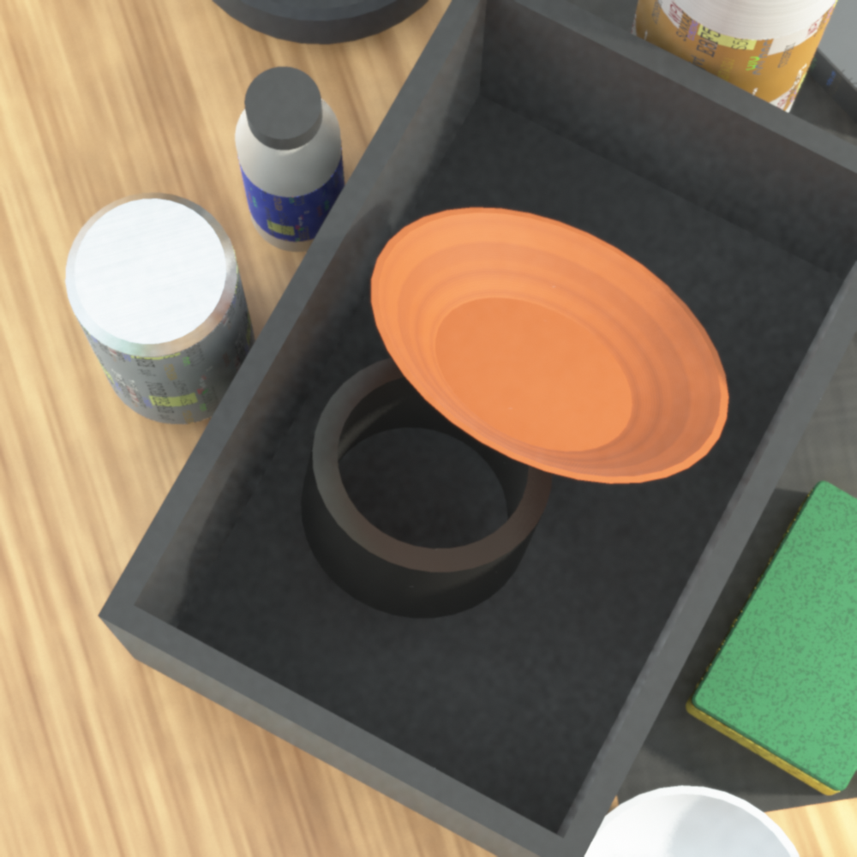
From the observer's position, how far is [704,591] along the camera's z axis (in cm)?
88.8

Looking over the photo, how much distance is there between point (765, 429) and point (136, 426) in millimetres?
270

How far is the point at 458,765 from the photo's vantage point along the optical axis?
0.989m

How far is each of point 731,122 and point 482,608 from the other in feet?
0.748

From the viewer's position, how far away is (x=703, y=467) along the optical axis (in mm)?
1019

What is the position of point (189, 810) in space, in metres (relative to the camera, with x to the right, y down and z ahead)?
(-0.099, 0.158, 0.987)

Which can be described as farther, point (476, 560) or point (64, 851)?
point (64, 851)

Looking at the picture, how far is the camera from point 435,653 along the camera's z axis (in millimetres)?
1000

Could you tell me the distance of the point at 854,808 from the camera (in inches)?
38.96

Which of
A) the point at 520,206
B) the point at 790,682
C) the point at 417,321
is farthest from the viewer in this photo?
the point at 520,206

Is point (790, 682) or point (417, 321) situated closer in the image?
point (417, 321)

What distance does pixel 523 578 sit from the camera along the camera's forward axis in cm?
100.7

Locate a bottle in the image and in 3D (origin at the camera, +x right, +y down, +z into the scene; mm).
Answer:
[289, 157], at (-55, -107, 941)

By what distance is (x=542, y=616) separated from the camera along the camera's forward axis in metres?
1.004

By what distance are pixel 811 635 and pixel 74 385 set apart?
0.330 m

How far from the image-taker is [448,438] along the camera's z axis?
102.1 centimetres

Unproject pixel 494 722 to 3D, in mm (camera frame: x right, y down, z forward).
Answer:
(28, 122, 993)

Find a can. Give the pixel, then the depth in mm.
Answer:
(161, 304), 910 mm

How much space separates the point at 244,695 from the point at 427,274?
0.577ft
